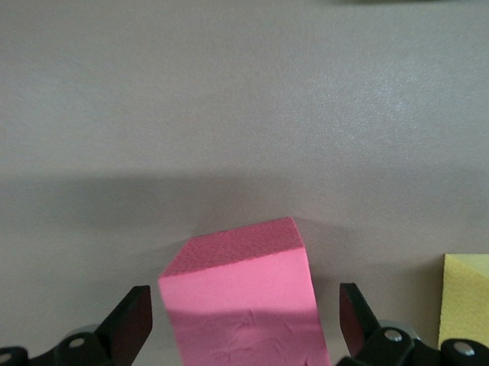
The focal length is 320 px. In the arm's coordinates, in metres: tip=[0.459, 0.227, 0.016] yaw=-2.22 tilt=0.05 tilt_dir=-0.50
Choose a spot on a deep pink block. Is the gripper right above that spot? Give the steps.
Deep pink block: at (241, 306)
Where the gripper would land: (245, 290)
Offset right in the image ≈ 0.001 m
Offset up in the image ≈ 0.011 m, ignoring height (the point only appears below the landing spot because of the viewpoint)
Image right, in the arm's axes = (cos(yaw), sin(yaw)) = (cos(-2.22), sin(-2.22)) = (-0.605, -0.797)
Image up, in the arm's axes = (-sin(yaw), cos(yaw)) = (0.797, -0.605)
Move = offset right * image right + offset up * image up = 0.001 * (-0.605, -0.797) + 0.011 * (0.797, -0.605) = (0.008, -0.007) m
Goal = tip + move = (0.459, 0.227) + (0.008, -0.007) = (0.467, 0.220) m
Length of the move = sqrt(0.008^2 + (-0.007)^2) = 0.011 m
Lined up (within 0.02 m)? 0.011 < 0.02, so yes
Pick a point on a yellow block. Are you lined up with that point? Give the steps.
Yellow block: at (484, 306)
Where the gripper would land: (245, 290)
Offset right in the image ≈ 0.118 m
Offset up in the image ≈ -0.006 m
Image right, in the arm's axes = (cos(yaw), sin(yaw)) = (cos(-2.22), sin(-2.22)) = (-0.605, -0.797)
Image up, in the arm's axes = (-sin(yaw), cos(yaw)) = (0.797, -0.605)
Move = offset right * image right + offset up * image up = 0.118 * (-0.605, -0.797) + (-0.006) * (0.797, -0.605) = (-0.076, -0.090) m
Goal = tip + move = (0.459, 0.227) + (-0.076, -0.090) = (0.383, 0.137) m
Length of the move = sqrt((-0.076)^2 + (-0.090)^2) = 0.118 m
Lined up (within 0.02 m)? 0.118 >= 0.02, so no
